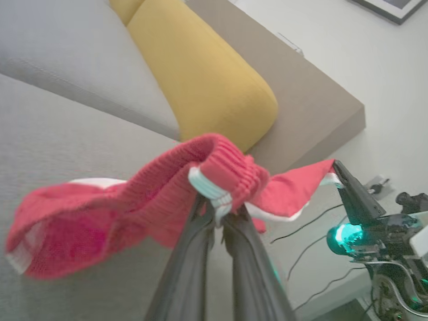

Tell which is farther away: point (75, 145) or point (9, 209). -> point (75, 145)
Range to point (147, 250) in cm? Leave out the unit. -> 29.9
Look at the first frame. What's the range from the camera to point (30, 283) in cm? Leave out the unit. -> 18.4
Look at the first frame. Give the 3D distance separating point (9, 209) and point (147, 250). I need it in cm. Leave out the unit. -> 16.1
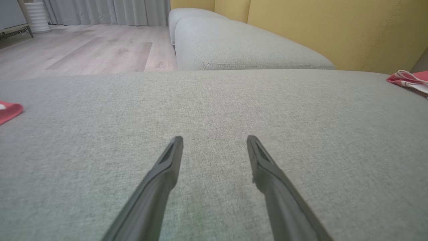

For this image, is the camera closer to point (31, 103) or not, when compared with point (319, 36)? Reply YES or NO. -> YES.
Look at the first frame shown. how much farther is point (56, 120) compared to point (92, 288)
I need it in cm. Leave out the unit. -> 14.5
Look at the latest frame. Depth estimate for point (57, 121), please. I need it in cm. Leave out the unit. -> 15.7
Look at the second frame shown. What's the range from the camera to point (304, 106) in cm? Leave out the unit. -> 20.5
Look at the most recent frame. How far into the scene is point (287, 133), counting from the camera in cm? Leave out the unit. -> 16.1
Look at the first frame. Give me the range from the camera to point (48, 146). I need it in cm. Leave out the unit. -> 31.0
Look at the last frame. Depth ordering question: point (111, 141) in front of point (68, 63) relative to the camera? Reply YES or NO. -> YES.
